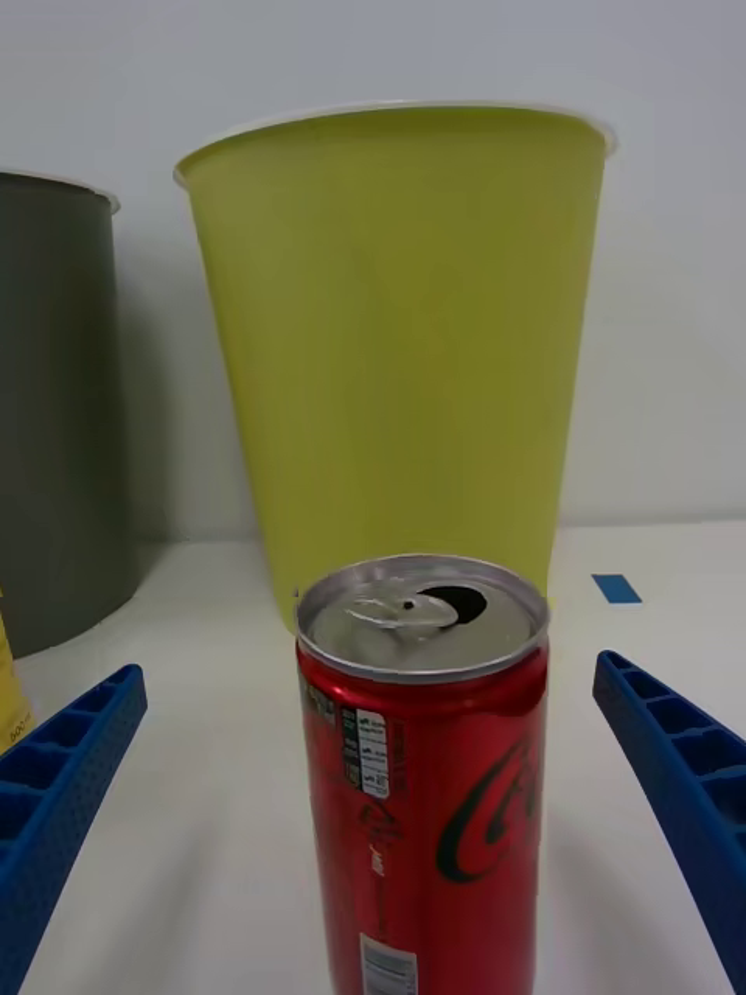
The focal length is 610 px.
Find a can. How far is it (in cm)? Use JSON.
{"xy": [421, 762], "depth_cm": 10.6}
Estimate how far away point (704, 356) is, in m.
0.411
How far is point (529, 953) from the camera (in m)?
0.140
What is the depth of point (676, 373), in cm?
41.5
